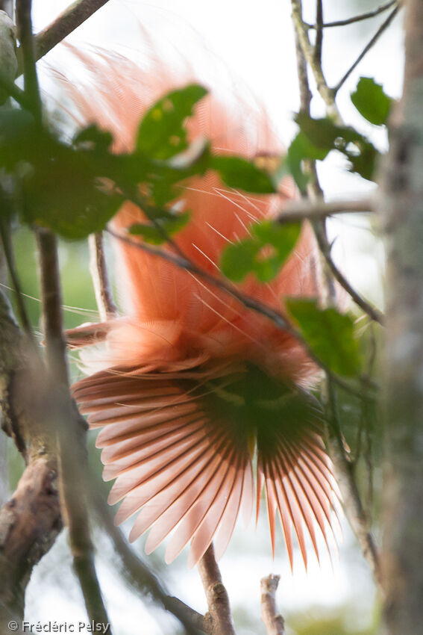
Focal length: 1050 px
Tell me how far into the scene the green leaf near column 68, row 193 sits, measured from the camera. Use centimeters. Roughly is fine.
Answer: Somewhere near 72 cm.
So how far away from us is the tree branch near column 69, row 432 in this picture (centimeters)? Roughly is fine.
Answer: Depth: 73 cm.
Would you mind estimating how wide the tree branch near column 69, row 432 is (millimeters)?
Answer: 19 mm wide.
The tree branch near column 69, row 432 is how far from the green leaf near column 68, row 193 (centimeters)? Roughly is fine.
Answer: I get 17 cm.
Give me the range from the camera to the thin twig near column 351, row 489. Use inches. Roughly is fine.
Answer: About 29 in.
